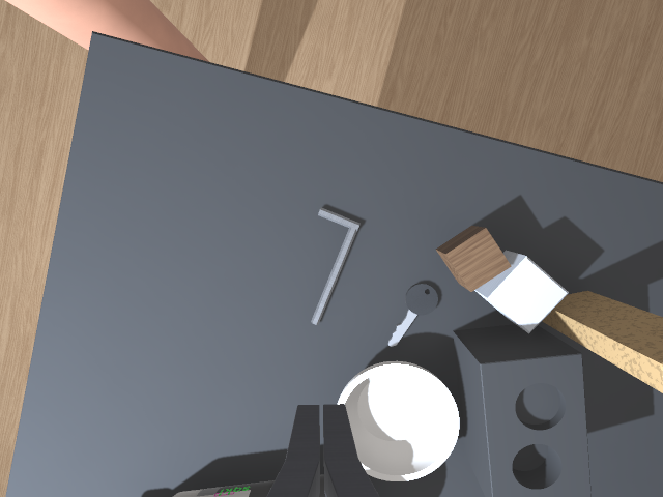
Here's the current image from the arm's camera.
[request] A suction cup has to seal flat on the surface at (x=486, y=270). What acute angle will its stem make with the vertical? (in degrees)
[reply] about 0°
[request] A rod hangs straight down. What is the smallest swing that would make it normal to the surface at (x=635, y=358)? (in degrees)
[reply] about 90°
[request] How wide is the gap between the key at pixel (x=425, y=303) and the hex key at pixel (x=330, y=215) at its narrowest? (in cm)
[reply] about 5.1 cm
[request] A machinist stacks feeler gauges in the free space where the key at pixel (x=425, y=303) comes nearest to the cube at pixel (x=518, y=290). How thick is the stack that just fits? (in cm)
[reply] about 2.5 cm
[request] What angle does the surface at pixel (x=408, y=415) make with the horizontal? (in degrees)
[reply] about 0°
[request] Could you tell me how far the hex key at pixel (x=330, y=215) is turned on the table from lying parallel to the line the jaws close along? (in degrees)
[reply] about 67°
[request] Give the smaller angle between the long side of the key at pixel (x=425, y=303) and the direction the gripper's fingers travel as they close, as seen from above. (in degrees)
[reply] about 48°
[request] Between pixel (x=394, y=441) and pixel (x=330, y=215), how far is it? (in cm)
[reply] about 17.7 cm
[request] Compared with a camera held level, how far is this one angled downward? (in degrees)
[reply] about 83°
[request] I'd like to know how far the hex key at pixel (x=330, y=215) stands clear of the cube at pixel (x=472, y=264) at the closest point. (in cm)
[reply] about 5.8 cm
